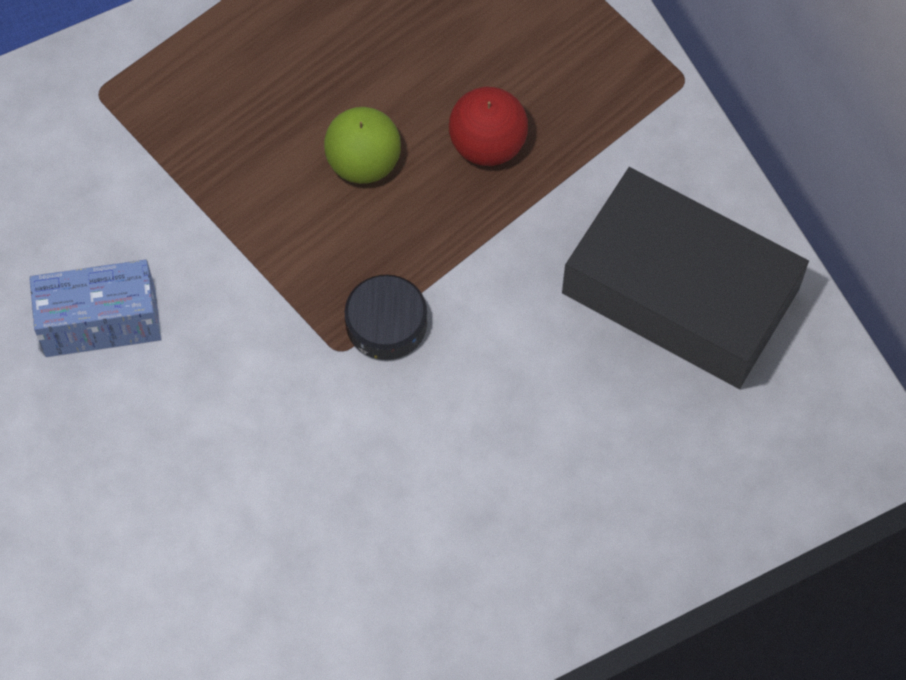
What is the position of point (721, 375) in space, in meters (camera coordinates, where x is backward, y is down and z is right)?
(-2.170, 0.037, 0.275)

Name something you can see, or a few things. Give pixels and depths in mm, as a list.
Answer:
- can (386, 316): 2168 mm

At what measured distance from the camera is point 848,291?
258.1cm

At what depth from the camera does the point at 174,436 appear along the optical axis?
2.152m

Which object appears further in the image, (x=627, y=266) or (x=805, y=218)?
(x=805, y=218)

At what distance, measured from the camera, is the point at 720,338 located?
6.962 ft

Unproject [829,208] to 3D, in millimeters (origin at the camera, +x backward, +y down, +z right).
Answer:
(-2524, -157, 448)

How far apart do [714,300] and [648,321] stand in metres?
0.070

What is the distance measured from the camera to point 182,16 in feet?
7.738

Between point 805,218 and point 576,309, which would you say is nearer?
point 576,309

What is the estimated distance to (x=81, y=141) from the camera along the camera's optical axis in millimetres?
2293

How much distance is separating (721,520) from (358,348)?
16.12 inches

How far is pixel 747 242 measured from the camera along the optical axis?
2166 mm

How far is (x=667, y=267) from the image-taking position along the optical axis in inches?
84.83

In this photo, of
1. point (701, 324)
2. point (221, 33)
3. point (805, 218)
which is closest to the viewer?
point (701, 324)

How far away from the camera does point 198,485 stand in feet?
6.988

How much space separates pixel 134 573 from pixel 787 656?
64.7cm

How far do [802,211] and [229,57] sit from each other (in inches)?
29.33
